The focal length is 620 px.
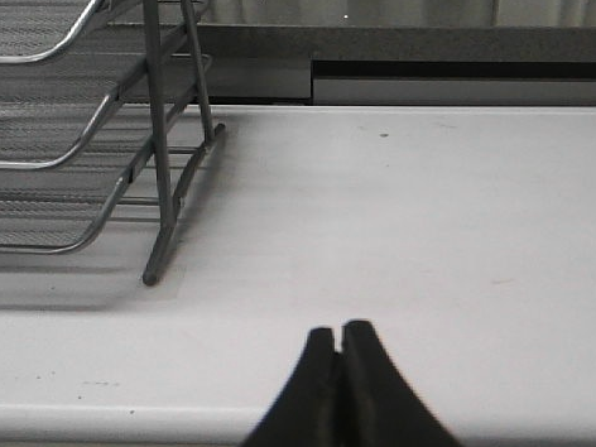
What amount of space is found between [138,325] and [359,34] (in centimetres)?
42.8

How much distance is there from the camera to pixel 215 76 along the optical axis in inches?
28.77

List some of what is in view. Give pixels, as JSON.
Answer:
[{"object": "rack", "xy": [61, 28]}]

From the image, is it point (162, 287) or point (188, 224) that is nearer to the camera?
point (162, 287)

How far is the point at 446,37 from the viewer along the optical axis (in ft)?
2.218

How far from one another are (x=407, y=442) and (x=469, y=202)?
481mm

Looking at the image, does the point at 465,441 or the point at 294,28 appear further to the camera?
the point at 294,28

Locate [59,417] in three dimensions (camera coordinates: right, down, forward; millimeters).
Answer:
(-127, 104, 349)

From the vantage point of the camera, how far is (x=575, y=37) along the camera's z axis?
65.9cm

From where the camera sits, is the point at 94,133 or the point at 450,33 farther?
the point at 450,33

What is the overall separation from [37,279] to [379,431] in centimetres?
42.1

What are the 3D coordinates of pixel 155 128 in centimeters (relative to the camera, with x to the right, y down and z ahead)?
(-10.5, -7.1, 46.8)

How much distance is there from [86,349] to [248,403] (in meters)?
0.112

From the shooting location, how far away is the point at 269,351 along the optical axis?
0.383 meters

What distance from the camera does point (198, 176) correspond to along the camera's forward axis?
0.589 meters

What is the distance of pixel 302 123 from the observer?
696mm

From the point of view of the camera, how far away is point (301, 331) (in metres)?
0.397

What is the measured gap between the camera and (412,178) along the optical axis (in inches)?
22.69
